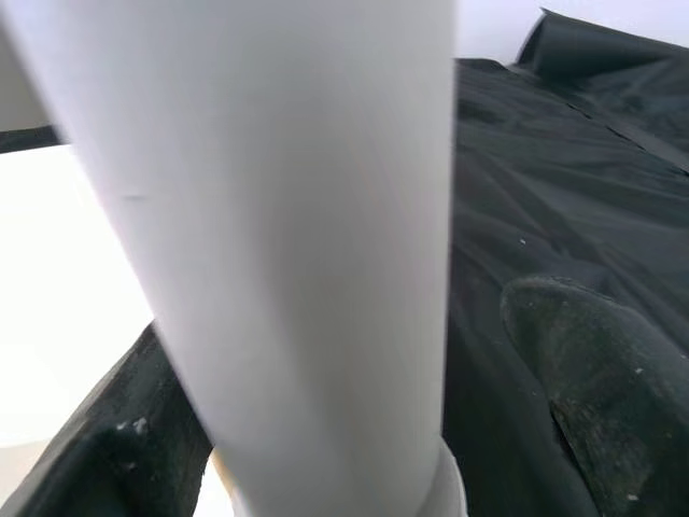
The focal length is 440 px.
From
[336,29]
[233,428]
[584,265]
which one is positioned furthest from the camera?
[584,265]

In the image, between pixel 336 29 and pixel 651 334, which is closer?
pixel 336 29

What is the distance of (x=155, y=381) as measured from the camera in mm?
63

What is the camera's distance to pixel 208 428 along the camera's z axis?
0.067 metres

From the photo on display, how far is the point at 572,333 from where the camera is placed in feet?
0.246

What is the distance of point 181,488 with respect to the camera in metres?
0.063

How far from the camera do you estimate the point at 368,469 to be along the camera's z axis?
0.063m

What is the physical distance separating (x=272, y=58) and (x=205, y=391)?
1.75 inches

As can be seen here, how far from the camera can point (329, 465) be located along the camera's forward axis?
0.199ft

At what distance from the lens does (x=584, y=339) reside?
0.072 meters

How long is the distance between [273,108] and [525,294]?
70 mm

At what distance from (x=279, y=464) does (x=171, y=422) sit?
0.054 ft

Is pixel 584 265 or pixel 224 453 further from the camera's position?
pixel 584 265

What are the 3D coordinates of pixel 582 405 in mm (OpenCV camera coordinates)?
(38, 24, 69)

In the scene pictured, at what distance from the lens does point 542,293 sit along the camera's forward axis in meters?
0.086

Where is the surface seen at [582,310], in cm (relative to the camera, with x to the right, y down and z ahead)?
(4.0, 1.0, 7.3)

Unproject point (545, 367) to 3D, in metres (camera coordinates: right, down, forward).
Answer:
(0.037, 0.021, 0.080)

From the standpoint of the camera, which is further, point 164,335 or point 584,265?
point 584,265

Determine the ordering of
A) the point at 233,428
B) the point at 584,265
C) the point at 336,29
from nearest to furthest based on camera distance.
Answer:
1. the point at 336,29
2. the point at 233,428
3. the point at 584,265

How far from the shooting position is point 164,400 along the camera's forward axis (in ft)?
0.202

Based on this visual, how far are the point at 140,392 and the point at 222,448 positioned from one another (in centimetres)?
1.6
